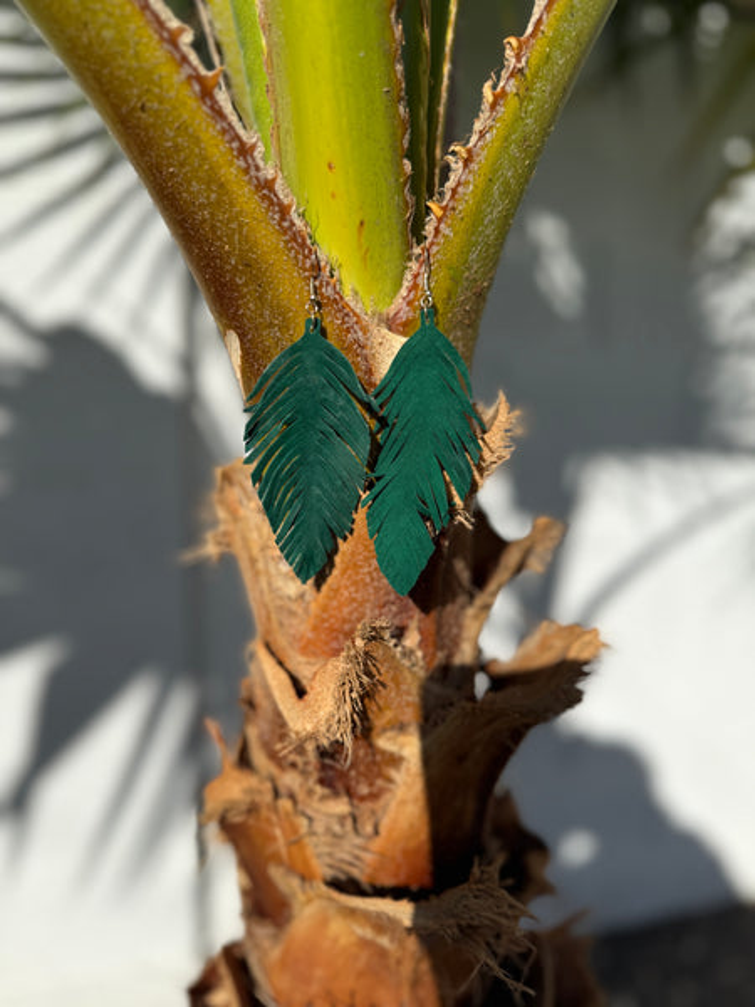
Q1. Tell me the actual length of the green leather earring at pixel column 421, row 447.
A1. Best guess, 93 millimetres.

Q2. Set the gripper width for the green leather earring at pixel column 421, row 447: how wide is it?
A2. Somewhere near 27 millimetres.

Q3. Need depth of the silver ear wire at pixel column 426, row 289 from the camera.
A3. About 358 millimetres from the camera.

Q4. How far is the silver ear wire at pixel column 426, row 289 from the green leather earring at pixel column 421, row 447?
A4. Looks like 44 millimetres.

